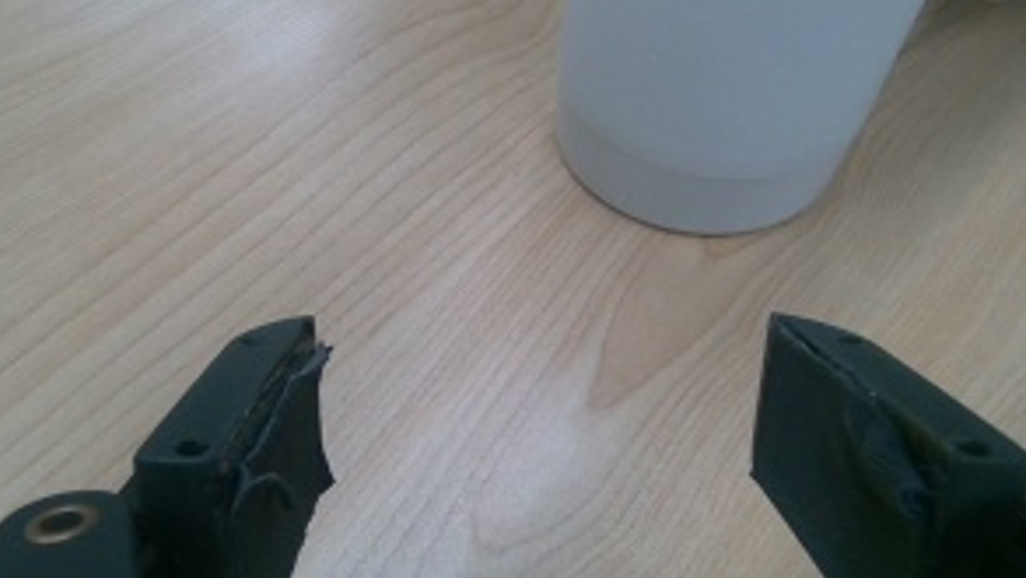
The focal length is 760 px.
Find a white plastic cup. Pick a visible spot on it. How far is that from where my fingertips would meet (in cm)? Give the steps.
Where the fingertips would meet: at (524, 376), depth ≈ 11.4 cm
White plastic cup: at (740, 12), depth ≈ 15.7 cm
Forward = object depth - fingertip depth = 15.7 - 11.4 = 4.3 cm
Right of the fingertips ≈ 4.9 cm
Down from the fingertips ≈ -7.3 cm
Total distance = sqrt(forward^2 + right^2 + down^2) = sqrt(4.3^2 + 4.9^2 + (-7.3)^2) = 9.8 cm
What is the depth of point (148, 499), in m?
0.070
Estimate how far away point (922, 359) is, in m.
0.186
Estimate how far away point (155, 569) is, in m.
0.071
